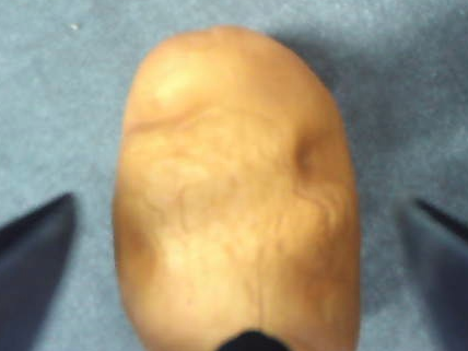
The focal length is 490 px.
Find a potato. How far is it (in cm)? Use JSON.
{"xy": [235, 219], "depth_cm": 8.9}
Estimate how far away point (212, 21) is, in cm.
15.2
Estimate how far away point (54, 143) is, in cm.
15.5
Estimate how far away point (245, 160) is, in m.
0.092
